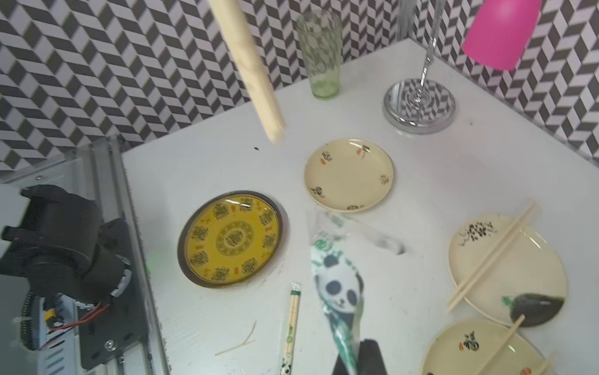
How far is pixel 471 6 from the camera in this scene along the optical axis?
0.575 m

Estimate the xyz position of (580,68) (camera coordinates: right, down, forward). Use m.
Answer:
(0.463, -0.184, 0.431)

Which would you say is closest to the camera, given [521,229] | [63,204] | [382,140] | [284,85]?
[63,204]

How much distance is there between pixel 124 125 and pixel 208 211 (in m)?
0.293

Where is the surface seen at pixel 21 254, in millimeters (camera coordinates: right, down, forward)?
(-264, 60, 322)

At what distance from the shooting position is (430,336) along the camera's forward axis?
0.352 metres

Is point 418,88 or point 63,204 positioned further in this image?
point 418,88

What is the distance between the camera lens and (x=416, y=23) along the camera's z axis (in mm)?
728

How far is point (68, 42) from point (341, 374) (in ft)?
2.112

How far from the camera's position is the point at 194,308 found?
0.416 meters

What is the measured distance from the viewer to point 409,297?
0.384m

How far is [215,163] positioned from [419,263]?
1.294 ft

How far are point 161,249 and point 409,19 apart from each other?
751 mm

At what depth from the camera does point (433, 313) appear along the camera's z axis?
1.209 ft

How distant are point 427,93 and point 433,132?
0.093m

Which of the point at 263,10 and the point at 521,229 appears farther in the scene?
the point at 263,10

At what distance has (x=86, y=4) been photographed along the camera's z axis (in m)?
0.506

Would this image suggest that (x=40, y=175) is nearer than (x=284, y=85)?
Yes

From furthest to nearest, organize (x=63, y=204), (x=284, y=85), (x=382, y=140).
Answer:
(x=284, y=85) > (x=382, y=140) > (x=63, y=204)

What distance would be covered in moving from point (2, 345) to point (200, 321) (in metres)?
0.244

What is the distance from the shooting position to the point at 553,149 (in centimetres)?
51.2

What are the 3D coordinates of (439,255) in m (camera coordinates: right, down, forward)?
(0.210, 0.095, 0.414)

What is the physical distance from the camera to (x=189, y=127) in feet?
2.101
